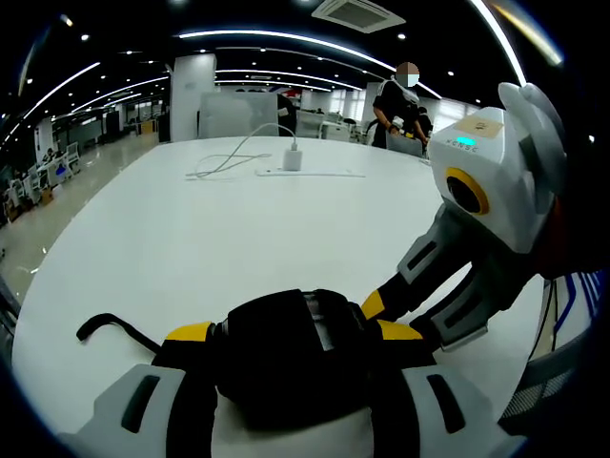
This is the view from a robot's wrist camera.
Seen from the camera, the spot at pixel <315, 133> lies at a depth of 277.8 centimeters.
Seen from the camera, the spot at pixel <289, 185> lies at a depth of 41.4 centimeters.
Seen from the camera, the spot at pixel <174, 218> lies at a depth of 27.0 centimeters.
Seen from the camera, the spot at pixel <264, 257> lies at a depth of 22.7 centimeters.
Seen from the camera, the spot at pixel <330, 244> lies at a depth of 26.2 centimeters.
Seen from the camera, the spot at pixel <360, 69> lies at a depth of 399.3 centimeters.
